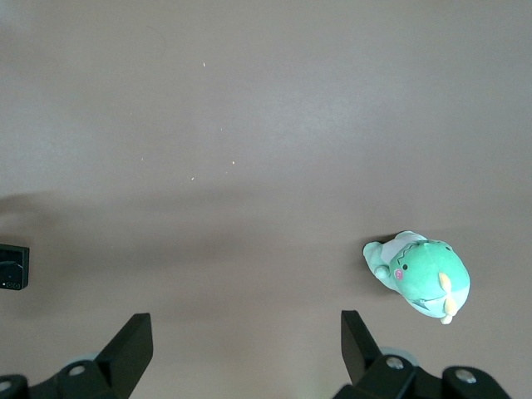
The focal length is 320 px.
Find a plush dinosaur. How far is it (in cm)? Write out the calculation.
Pixel: (416, 266)
Edges: (387, 242), (464, 302)
Apparent size = sqrt((464 - 387)^2 + (302 - 242)^2) = 98 px
Real size: about 14.9 cm
Distance from the camera = focal length * real size / apparent size = 320 * 14.9 / 98 = 48.7 cm
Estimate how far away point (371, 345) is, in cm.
11.7
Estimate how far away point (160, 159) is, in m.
0.584
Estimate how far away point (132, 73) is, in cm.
56.0
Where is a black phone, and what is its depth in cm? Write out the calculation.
Pixel: (13, 257)
Edges: (14, 246), (14, 289)
Apparent size = 289 - 246 = 43 px
Real size: about 8.4 cm
Distance from the camera = focal length * real size / apparent size = 320 * 8.4 / 43 = 62.5 cm
